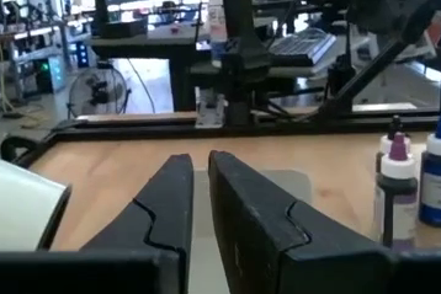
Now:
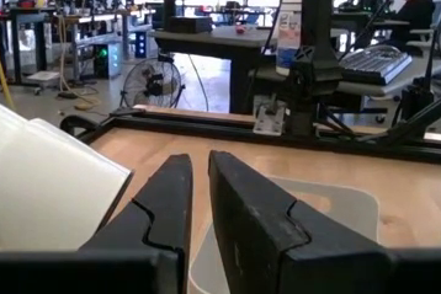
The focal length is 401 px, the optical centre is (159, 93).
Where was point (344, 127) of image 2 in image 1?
[281, 110]
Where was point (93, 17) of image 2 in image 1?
[29, 32]
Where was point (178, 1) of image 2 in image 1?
[111, 7]
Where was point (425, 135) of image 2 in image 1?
[353, 108]
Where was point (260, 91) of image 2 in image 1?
[198, 86]
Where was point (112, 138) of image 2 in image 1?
[57, 153]
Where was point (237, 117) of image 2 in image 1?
[180, 115]
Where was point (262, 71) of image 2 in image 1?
[198, 67]
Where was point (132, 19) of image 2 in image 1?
[70, 29]
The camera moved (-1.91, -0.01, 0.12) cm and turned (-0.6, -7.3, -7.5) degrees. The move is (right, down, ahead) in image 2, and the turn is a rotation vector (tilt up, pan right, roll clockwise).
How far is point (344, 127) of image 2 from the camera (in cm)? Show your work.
Same point in image 1: (281, 110)
Lens distortion: small
Corrected for the turn = (281, 110) rotated by (0.6, 7.3, 7.5) degrees = (336, 127)
Disparity in x = 336 - 344 = -8 px, too small to triangulate
Depth by eye: about 73.0 cm
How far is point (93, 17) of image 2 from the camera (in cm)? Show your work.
Same point in image 1: (29, 32)
Lens distortion: small
Corrected for the turn = (29, 32) rotated by (0.6, 7.3, 7.5) degrees = (92, 17)
Disparity in x = 92 - 93 = -1 px, too small to triangulate
Depth by eye: about 479.5 cm
